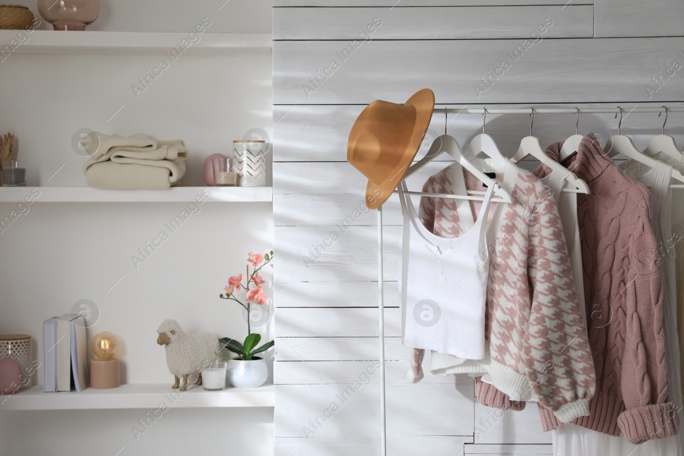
Is the straw fedora hat at (388,142) more in the foreground than the exposed light bulb lamp at (104,362)? Return a boolean. -> true
Tell me how far into the scene the zigzag patterned jar at (249,162) sits, measured from the camera. Report lengths in metres. -> ~2.01 m
Quick one: depth of the sheep figurine at (186,351), in metres? -> ~2.00 m
How far into the scene is the book at (63,353), counting from the camera, in metres? -> ~1.99 m
Of the two, the spot at pixel (511,197) and the spot at pixel (548,61), which one is farther back? -> the spot at pixel (548,61)
Would you say the spot at pixel (626,87) sits under 3 m away from the camera? Return a boolean. -> true
